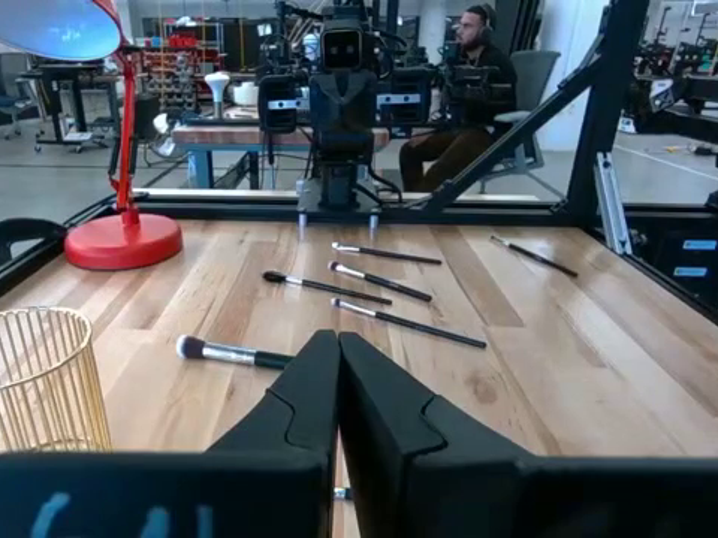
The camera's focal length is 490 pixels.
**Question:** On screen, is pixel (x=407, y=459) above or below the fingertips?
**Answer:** Below

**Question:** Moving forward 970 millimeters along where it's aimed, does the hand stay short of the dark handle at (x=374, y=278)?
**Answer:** No

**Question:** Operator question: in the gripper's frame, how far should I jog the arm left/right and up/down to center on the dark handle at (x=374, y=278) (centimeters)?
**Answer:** 7.3 centimeters right; 13.8 centimeters down

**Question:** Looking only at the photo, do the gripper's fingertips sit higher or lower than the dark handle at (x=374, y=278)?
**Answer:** Lower

